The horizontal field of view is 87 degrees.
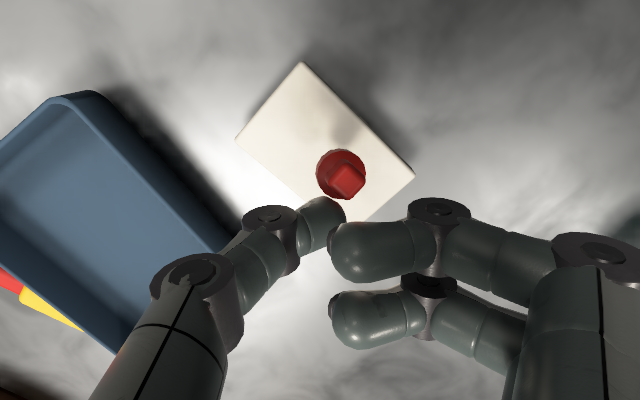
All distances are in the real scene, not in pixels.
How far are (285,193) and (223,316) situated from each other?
0.406 feet

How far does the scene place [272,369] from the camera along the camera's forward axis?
26.6 centimetres

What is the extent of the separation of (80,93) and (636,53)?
27.2 cm

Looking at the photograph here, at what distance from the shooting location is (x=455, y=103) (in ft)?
0.578

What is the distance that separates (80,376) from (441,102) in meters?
0.337

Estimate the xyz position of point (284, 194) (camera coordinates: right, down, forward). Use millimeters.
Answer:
(-21, -3, 200)

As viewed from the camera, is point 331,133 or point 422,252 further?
point 331,133

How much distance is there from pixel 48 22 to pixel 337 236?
183 millimetres

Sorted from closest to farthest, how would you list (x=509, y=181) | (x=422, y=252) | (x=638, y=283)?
(x=638, y=283) < (x=422, y=252) < (x=509, y=181)

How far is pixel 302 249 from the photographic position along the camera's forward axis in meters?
0.112

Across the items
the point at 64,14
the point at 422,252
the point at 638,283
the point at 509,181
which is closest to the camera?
the point at 638,283

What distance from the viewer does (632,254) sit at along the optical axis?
0.220 ft

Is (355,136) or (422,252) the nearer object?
(422,252)

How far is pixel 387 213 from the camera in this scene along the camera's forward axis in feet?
0.672

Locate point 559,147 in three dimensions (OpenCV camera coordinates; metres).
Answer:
(0.132, -0.029, 0.186)

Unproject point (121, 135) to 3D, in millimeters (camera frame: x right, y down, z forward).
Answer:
(-99, -32, 168)

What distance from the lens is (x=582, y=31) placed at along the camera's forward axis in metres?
0.161

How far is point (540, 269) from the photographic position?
70mm

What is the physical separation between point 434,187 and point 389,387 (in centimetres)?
17.8

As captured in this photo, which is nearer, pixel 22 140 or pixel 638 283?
pixel 638 283

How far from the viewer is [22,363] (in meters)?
0.267

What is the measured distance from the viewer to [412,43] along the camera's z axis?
0.164 meters

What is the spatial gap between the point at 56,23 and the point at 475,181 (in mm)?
233
